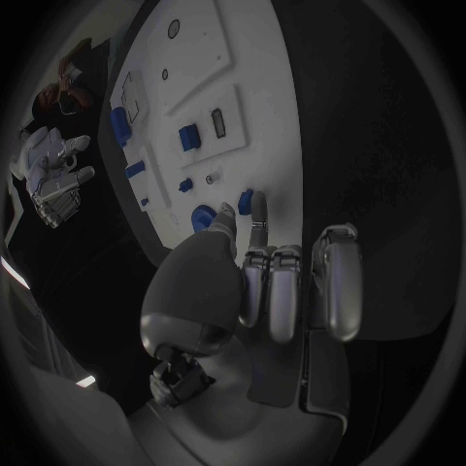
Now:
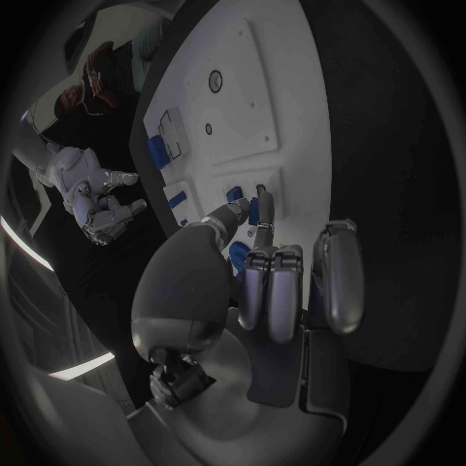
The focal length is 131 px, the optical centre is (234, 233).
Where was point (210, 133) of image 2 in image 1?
[166, 78]
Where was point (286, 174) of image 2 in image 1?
[244, 91]
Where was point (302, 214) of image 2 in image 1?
[267, 134]
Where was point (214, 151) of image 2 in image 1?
[169, 96]
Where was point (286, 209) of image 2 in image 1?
[248, 134]
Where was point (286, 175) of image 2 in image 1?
[244, 92]
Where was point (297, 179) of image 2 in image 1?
[256, 92]
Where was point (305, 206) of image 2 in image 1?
[269, 122]
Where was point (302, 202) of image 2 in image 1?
[265, 118]
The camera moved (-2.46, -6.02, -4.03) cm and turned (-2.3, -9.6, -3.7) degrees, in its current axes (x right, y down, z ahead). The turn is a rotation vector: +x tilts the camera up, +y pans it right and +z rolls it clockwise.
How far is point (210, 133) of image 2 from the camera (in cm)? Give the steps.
Match in image 1: (166, 78)
Lens distortion: too large to triangulate
Estimated depth ~ 15.5 cm
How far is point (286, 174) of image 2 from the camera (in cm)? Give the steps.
Match in image 1: (244, 91)
Lens distortion: too large to triangulate
Estimated depth ~ 13.1 cm
